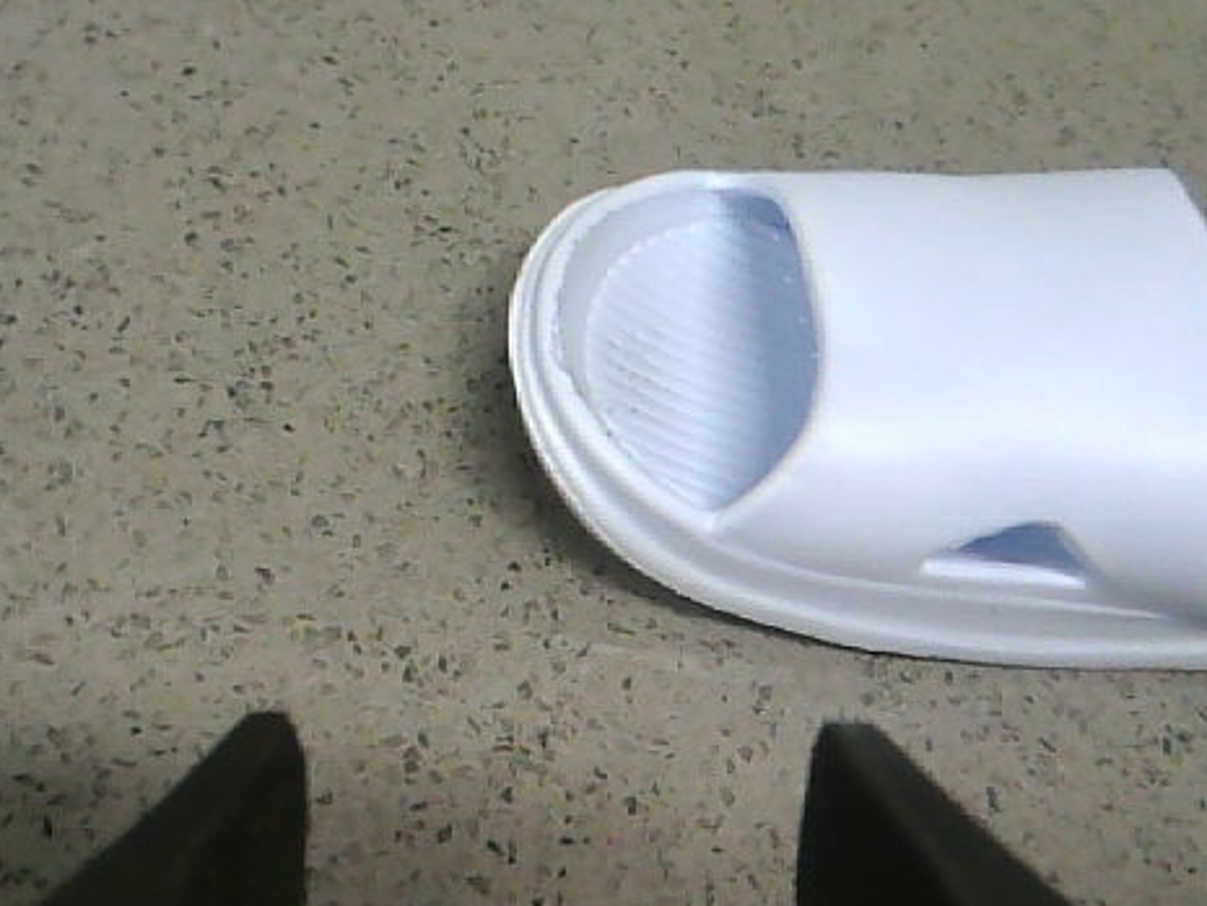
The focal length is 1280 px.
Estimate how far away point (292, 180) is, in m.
0.254
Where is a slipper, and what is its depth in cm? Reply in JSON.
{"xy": [925, 416], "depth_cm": 21.1}
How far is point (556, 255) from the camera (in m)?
0.222
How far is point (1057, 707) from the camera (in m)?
0.244
